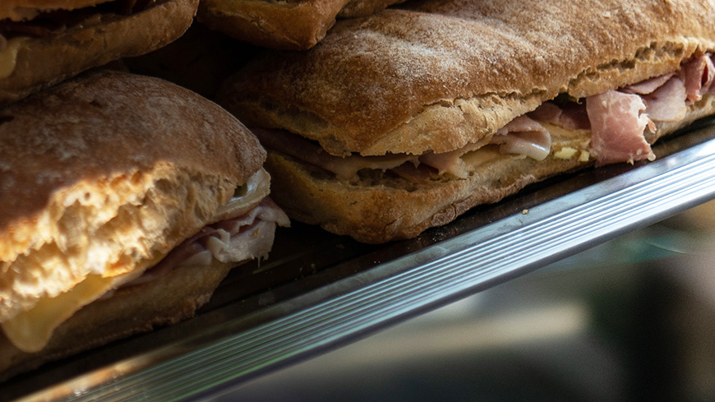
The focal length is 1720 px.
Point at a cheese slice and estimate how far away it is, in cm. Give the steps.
Position in the image: (55, 312)
Opposite edges: (11, 339), (125, 275)
Apparent size = √((125 − 11)² + (339 − 275)²) = 131 px
Actual size ≈ 3.6 cm
Depth = focal length × actual size / apparent size = 1720 × 3.6 / 131 = 47.3 cm
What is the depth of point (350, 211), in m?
0.530
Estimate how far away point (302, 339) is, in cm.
47.5
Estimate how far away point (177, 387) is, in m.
0.456
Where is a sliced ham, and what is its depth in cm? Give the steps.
Position in the image: (223, 242)
Opposite edges: (120, 285), (288, 216)
Apparent size = √((288 − 120)² + (285 − 216)²) = 182 px
Actual size ≈ 5.4 cm
Depth = focal length × actual size / apparent size = 1720 × 5.4 / 182 = 51.0 cm
